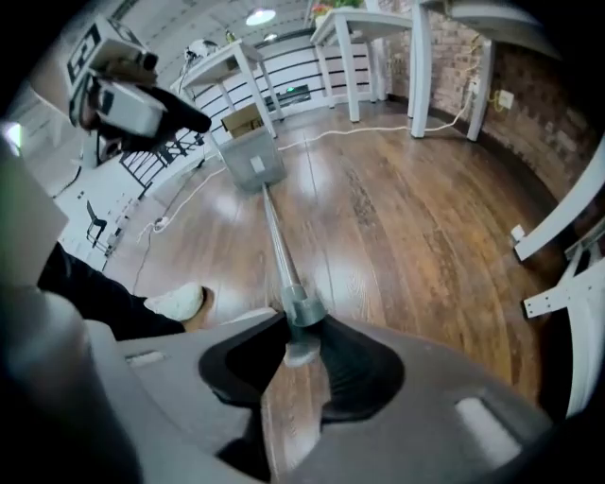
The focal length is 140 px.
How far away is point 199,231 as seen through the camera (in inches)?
22.61

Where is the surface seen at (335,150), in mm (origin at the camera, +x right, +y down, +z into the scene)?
(159, -454, 616)

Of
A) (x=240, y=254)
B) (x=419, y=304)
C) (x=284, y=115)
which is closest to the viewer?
(x=419, y=304)

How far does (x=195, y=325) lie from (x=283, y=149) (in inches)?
37.80

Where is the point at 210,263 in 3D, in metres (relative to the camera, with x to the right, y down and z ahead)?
(-0.330, 0.072, 0.452)

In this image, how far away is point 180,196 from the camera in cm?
95.7

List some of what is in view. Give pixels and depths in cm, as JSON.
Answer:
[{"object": "pan", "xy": [252, 160], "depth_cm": 51.5}]

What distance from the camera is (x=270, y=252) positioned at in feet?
1.330

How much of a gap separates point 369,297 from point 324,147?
0.722 metres

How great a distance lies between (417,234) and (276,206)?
0.452 m

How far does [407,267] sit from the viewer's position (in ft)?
0.926

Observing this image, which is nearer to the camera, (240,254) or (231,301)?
(231,301)

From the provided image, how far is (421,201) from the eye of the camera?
354mm

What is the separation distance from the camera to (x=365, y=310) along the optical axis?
26.7cm

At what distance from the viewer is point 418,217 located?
332mm

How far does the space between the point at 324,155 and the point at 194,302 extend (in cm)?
78.6

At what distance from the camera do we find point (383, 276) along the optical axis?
0.290 metres

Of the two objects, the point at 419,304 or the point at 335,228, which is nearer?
the point at 419,304
